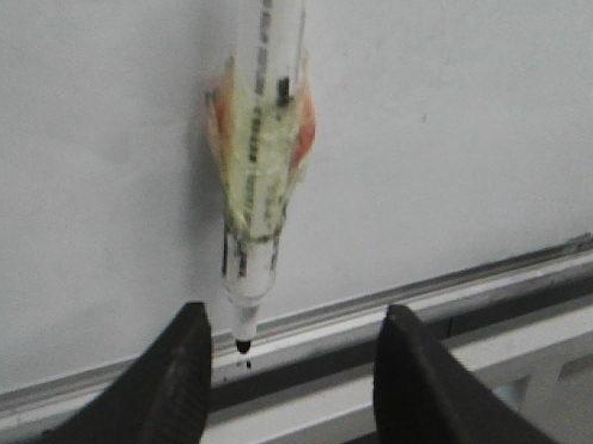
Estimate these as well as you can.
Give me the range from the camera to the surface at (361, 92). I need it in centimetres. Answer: about 17 centimetres
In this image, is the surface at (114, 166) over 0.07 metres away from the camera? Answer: yep
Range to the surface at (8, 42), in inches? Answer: about 5 inches
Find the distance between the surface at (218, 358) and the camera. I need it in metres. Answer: about 0.21 metres
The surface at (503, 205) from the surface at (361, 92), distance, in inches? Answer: about 3 inches
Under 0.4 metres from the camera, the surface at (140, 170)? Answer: yep
